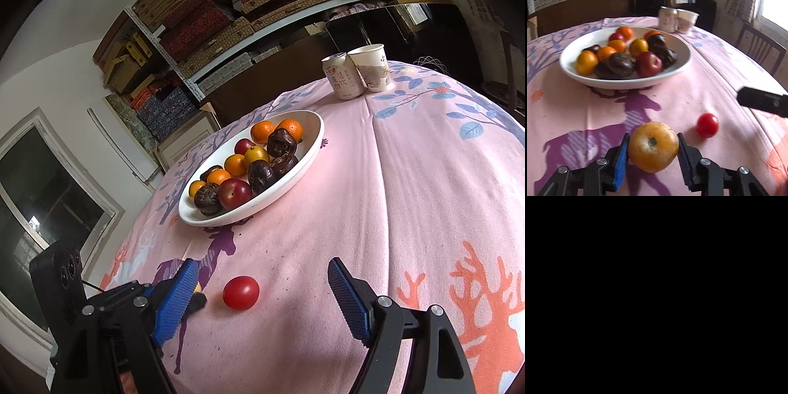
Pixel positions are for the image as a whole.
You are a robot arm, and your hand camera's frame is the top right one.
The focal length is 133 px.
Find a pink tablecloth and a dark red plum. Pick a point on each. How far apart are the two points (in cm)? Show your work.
Pink tablecloth: pixel (708, 82), depth ~ 23.1 cm
Dark red plum: pixel (648, 63), depth ~ 17.9 cm
Offset across the image ~ 11.1 cm
Depth offset = 23.1 - 17.9 = 5.2 cm
Distance = sqrt(offset across the image**2 + depth offset**2) = sqrt(11.1**2 + 5.2**2) = 12.3 cm
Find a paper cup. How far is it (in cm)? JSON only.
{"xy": [687, 21], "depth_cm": 37.7}
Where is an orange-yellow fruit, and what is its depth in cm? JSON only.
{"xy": [652, 147], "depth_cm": 9.6}
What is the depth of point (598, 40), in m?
0.28
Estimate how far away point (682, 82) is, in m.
0.22
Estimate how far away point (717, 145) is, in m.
0.14
